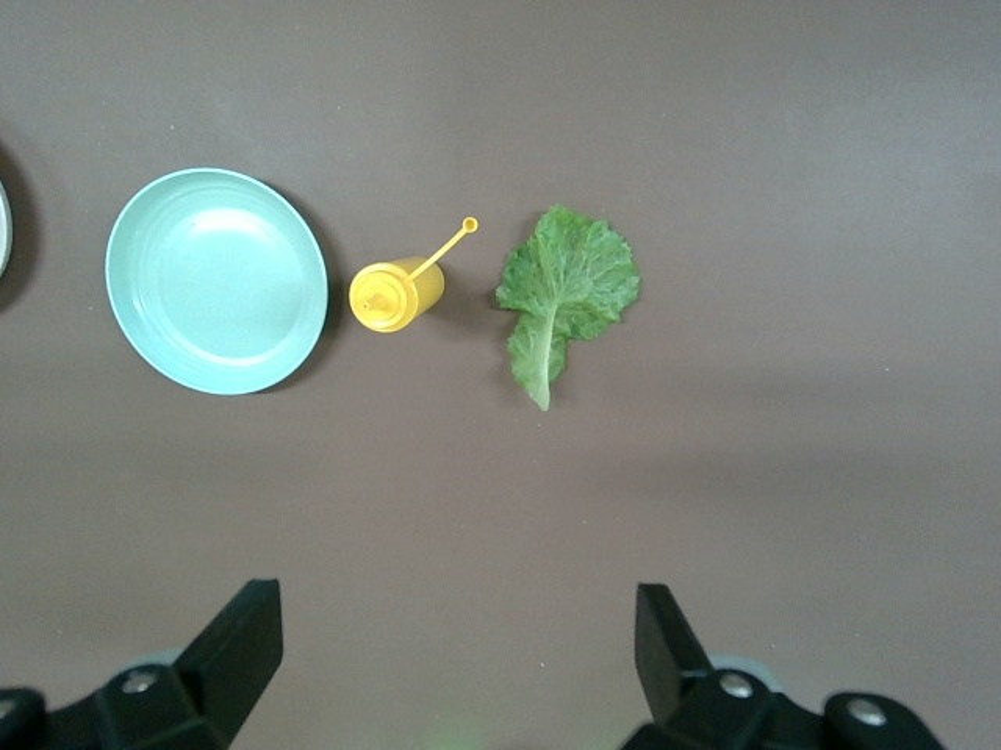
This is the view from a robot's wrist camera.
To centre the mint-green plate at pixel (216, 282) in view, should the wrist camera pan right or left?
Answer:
left
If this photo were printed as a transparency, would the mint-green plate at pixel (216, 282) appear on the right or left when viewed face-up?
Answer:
left
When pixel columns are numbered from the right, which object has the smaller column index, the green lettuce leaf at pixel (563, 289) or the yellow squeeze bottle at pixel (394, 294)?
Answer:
the green lettuce leaf
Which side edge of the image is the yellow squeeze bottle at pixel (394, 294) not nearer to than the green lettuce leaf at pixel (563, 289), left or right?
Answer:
right
